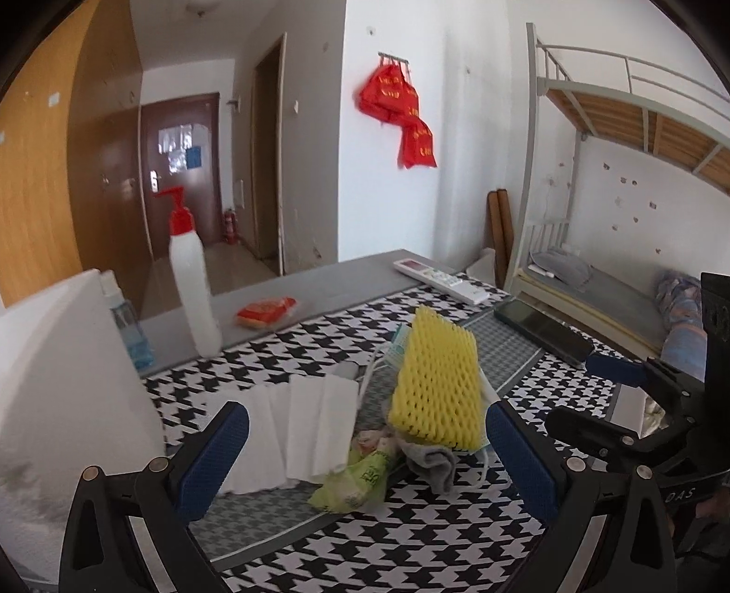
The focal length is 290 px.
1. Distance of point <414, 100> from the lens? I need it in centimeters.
119.1 centimeters
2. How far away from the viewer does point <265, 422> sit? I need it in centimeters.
22.5 centimeters
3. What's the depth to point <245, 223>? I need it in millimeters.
2965 millimeters
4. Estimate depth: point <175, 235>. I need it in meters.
0.250 meters
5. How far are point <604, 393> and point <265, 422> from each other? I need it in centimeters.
39.0 centimeters
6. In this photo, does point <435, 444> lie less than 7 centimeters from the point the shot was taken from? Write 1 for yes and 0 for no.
0
